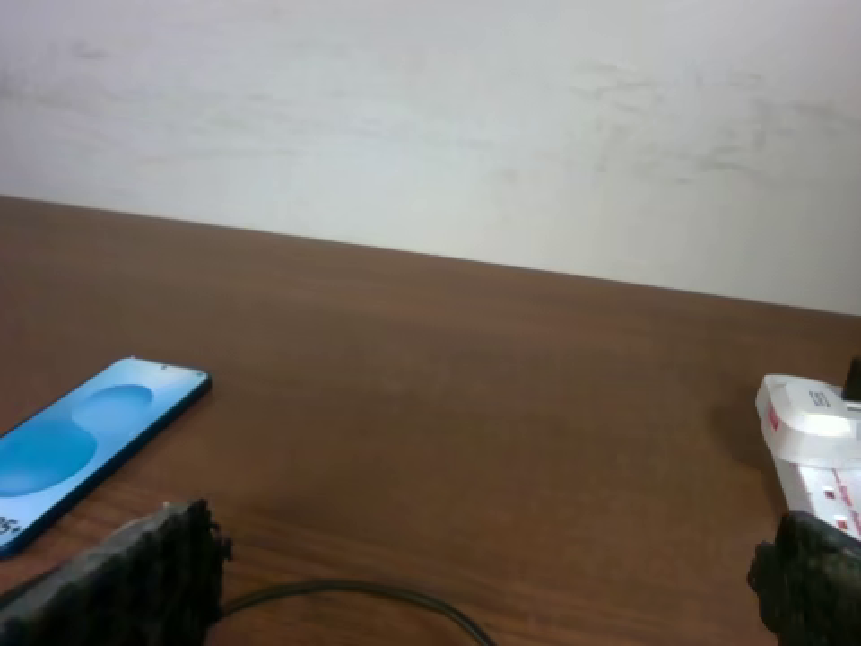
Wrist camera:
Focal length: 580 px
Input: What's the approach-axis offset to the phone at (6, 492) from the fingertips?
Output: 161 mm
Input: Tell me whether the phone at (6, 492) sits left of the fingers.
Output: yes
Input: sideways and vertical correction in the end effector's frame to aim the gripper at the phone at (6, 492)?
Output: 256 mm to the left, then 134 mm down
